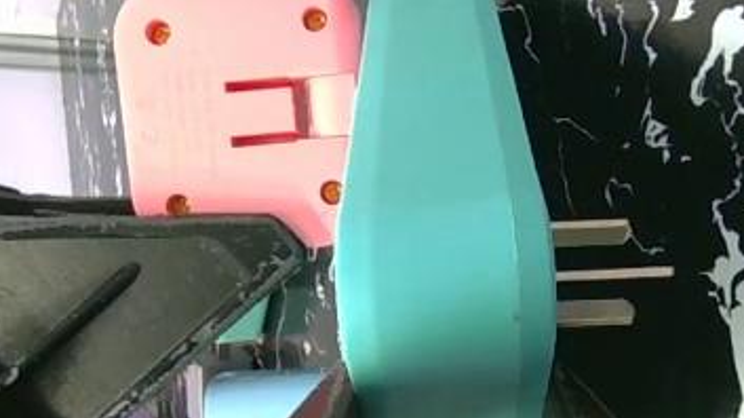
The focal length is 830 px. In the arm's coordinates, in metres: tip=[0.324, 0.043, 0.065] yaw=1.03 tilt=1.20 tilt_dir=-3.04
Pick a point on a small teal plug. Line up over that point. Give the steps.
Small teal plug: at (443, 254)
Going straight down, the gripper lands at: (670, 359)
Gap right in the picture ≈ 0.023 m (as if seen from straight overhead; perspective puts the point's pixel left of the landing spot)
Gap up in the picture ≈ 0.023 m
Picture right, in the arm's axes = (cos(yaw), sin(yaw)) = (cos(1.03), sin(1.03)) = (0.515, 0.857)
Picture up, in the arm's axes = (-sin(yaw), cos(yaw)) = (-0.857, 0.515)
Move = gap right × picture right + gap up × picture up = 0.023 × (0.515, 0.857) + 0.023 × (-0.857, 0.515) = (-0.008, 0.032) m
Target = tip + move = (0.324, 0.043) + (-0.008, 0.032) = (0.316, 0.075) m
Distance to move = √((-0.008)² + 0.032²) = 0.033 m
Lined up already (within 0.02 m)? 0.033 ≥ 0.02, so no
